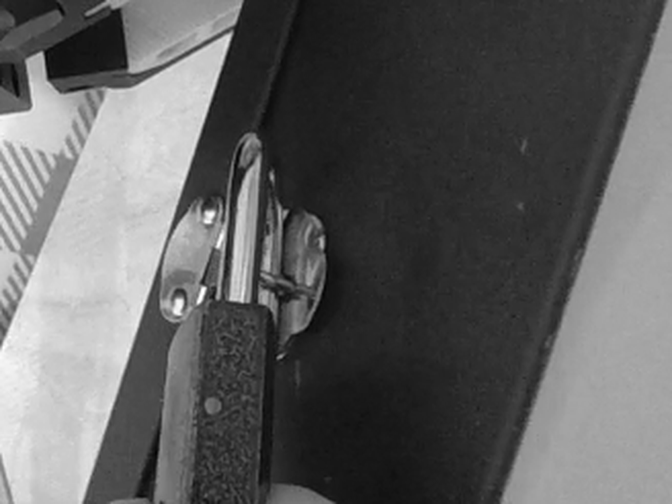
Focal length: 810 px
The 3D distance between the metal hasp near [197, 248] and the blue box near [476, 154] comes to 4.3 cm.
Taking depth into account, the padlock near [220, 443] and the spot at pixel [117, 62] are 9.4 cm apart.
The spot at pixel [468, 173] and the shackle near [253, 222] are 2.9 cm apart.
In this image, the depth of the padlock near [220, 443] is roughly 8.6 cm.
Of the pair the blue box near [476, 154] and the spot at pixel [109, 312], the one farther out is the spot at pixel [109, 312].
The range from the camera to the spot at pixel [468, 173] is 10.7 cm.
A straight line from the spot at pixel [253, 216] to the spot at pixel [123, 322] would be 33.9 cm long.
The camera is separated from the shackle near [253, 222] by 10.1 cm.
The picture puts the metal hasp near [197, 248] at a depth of 12.2 cm.
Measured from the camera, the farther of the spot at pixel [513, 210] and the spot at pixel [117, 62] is the spot at pixel [117, 62].
